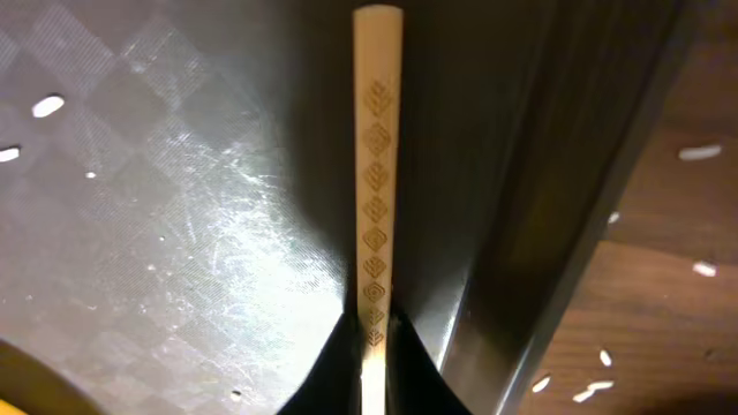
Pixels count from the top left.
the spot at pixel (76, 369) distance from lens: 11.2 cm
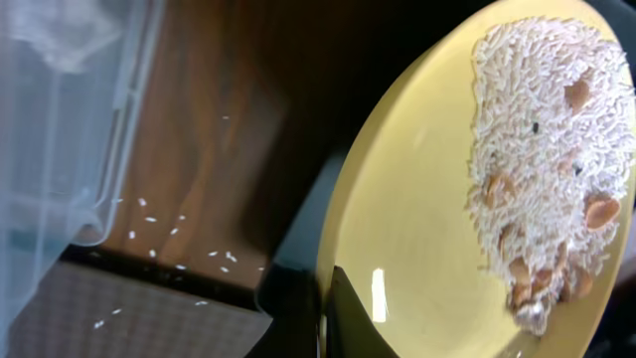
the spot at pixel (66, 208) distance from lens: 21.8 cm
